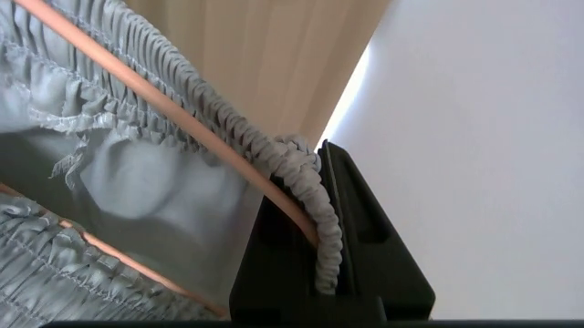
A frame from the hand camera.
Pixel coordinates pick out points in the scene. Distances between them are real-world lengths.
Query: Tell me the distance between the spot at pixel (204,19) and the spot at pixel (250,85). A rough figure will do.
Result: ~28 cm.
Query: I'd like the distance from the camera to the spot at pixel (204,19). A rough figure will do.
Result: ~75 cm.
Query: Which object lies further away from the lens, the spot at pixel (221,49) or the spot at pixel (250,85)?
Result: The spot at pixel (250,85).
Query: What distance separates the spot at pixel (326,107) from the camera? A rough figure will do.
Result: ~121 cm.
